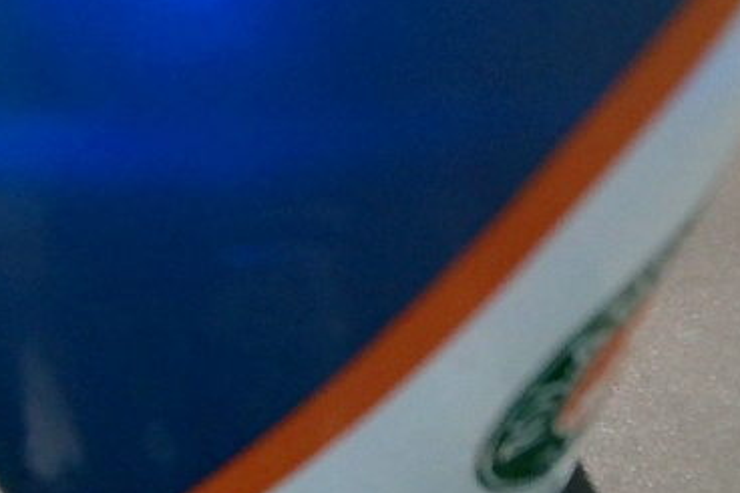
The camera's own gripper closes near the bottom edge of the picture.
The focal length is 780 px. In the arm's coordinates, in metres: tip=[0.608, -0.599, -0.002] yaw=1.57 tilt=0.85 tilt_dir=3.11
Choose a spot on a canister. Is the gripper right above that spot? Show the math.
Canister: pixel (320, 103)
Where the gripper would land: (319, 484)
Offset right in the picture: about 0.004 m
Offset up in the picture: about -0.006 m, after correcting for the viewing angle (in raw pixels, the point is above the landing spot)
Picture right, in the arm's axes = (cos(yaw), sin(yaw)) = (cos(1.57), sin(1.57)) = (0.001, 1.000)
Picture up, in the arm's axes = (-sin(yaw), cos(yaw)) = (-1.000, 0.001)
Move = offset right * picture right + offset up * picture up = 0.004 * (0.001, 1.000) + (-0.006) * (-1.000, 0.001) = (0.006, 0.004) m
Goal = tip + move = (0.608, -0.599) + (0.006, 0.004) = (0.614, -0.595) m
Distance to move = sqrt(0.006^2 + 0.004^2) = 0.007 m
Lined up (within 0.02 m)? 0.007 < 0.02, so yes
